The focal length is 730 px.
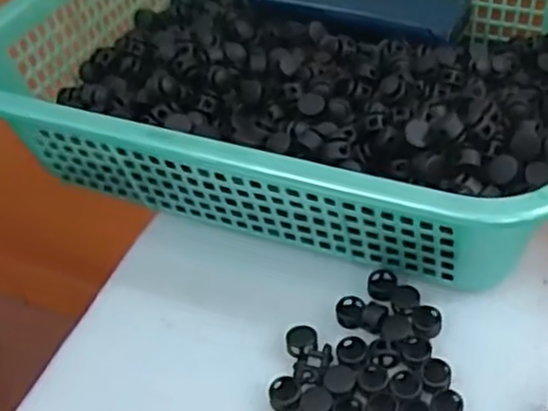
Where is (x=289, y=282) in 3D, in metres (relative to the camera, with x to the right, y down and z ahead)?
(0.011, 0.047, 0.447)

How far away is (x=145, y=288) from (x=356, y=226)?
13.7 cm

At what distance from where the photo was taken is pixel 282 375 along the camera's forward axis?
1.306 ft

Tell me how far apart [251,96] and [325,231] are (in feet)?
0.403

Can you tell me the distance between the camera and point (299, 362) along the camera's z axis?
403 mm

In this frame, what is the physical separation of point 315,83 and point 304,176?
10.0 centimetres

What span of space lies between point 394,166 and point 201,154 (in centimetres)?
10.8

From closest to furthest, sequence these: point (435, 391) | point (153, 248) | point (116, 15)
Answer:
point (435, 391)
point (153, 248)
point (116, 15)

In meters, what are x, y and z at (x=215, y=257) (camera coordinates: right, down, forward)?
(-0.035, 0.032, 0.464)

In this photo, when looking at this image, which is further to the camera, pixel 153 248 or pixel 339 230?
pixel 153 248

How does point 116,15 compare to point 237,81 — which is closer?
point 237,81

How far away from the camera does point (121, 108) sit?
0.497 metres

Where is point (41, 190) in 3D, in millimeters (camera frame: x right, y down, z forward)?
(-430, -30, 1451)

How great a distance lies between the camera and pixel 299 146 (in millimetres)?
433

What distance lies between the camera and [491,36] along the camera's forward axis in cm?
56.5

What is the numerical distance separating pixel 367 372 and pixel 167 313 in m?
0.126

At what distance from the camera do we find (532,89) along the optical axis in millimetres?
473

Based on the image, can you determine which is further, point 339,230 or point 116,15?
point 116,15

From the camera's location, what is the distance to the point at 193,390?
0.403m

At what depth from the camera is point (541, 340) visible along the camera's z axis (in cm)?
39.4

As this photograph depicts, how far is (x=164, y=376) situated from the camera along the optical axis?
0.412 m

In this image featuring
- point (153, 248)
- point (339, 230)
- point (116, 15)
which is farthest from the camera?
point (116, 15)

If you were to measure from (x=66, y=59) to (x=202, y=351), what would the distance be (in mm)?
250
